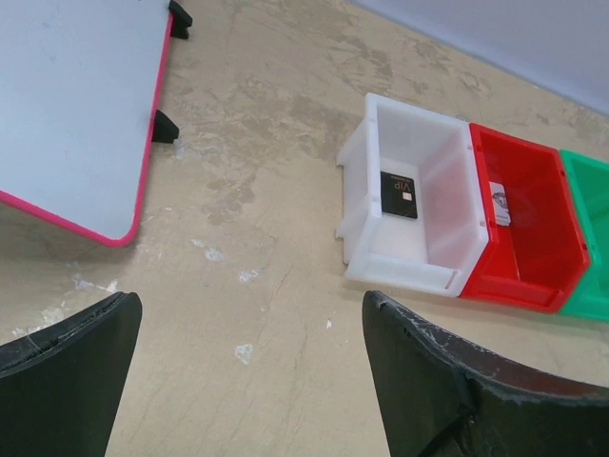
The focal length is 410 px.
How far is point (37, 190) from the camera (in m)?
0.27
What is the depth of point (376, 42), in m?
0.57
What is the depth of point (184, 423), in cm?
31.3
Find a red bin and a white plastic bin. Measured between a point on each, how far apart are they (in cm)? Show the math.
Red bin: at (532, 266), depth ≈ 44.6 cm
White plastic bin: at (405, 132), depth ≈ 43.7 cm
Difference in the image plane ≈ 20.3 cm
Depth difference = 44.6 - 43.7 = 0.9 cm
Straight-line distance = √(difference in the image plane² + depth difference²) = √(20.3² + 0.9²) = 20.3 cm
